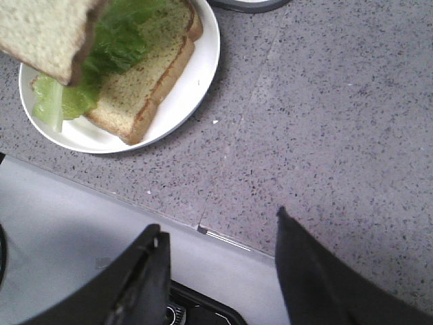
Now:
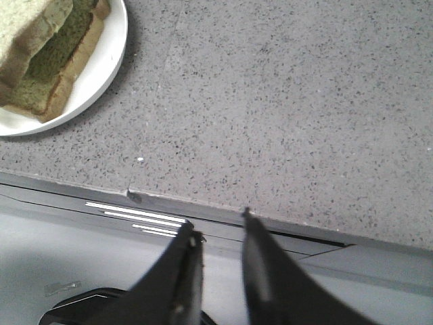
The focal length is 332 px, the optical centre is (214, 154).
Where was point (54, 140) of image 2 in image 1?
[134, 161]
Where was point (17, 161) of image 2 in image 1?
[98, 176]
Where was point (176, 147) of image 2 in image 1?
[253, 187]
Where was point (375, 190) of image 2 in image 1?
out of view
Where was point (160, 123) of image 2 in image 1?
[239, 159]
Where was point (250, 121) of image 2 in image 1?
[337, 172]
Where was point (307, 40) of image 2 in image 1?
[415, 86]
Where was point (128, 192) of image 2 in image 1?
[199, 227]
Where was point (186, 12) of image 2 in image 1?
[280, 40]
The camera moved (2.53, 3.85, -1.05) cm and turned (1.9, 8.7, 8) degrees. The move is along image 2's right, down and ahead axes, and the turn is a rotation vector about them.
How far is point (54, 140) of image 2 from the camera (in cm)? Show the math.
Match in image 1: (134, 161)
Lens distortion: small
With the camera's turn undone = (134, 161) rotated by (-1.9, -8.7, -8) degrees = (81, 188)
Disparity in y = 188 - 140 = 48 px
Pixels from centre = 188 - 154 = 34 px
Depth = (focal length * move down - pixels from centre * move ahead) / disparity = (332 * 3.85 - 34 * (-1.05)) / 48 = (1278.2 - (-35.7)) / 48 = 1313.9 / 48 = 27.4 cm
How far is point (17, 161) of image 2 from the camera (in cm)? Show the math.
Match in image 1: (98, 176)
Lens distortion: small
With the camera's turn undone = (98, 176) rotated by (-1.9, -8.7, -8) degrees = (43, 210)
Disparity in y = 210 - 161 = 49 px
Pixels from centre = 210 - 154 = 56 px
Depth = (focal length * move down - pixels from centre * move ahead) / disparity = (332 * 3.85 - 56 * (-1.05)) / 49 = (1278.2 - (-58.8)) / 49 = 1337 / 49 = 27.3 cm
